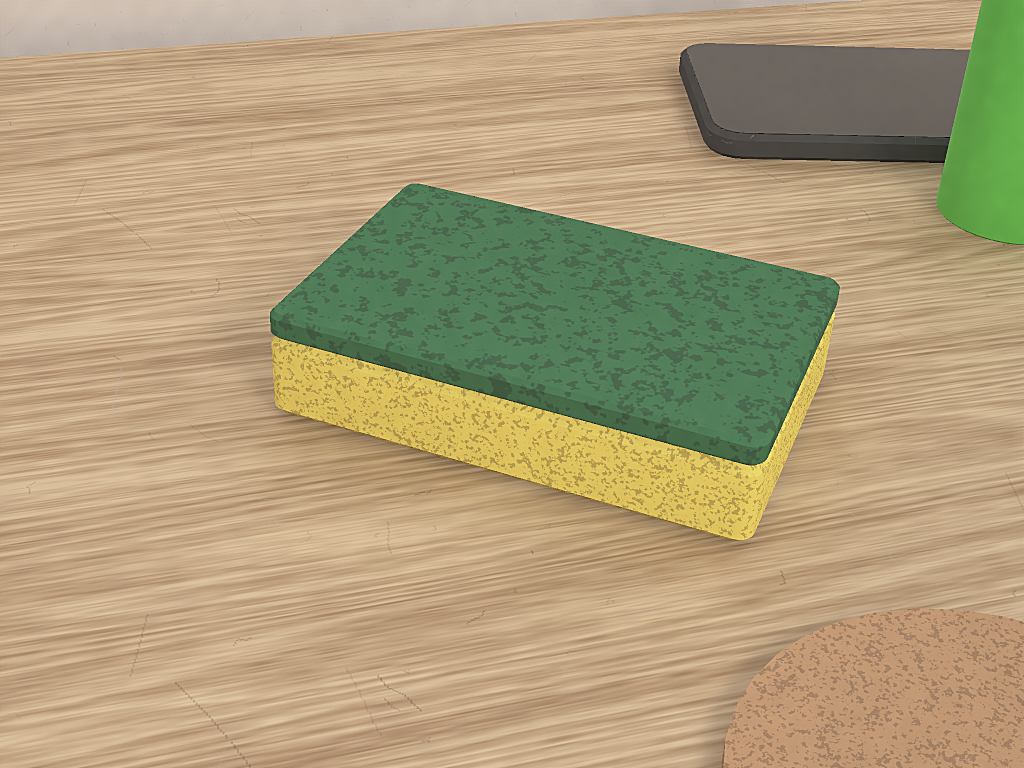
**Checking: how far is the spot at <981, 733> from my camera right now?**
I'd estimate 24.8 centimeters.

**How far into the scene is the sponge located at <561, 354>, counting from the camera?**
29.9 centimeters.

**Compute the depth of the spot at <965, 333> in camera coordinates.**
Approximately 36.2 centimeters.

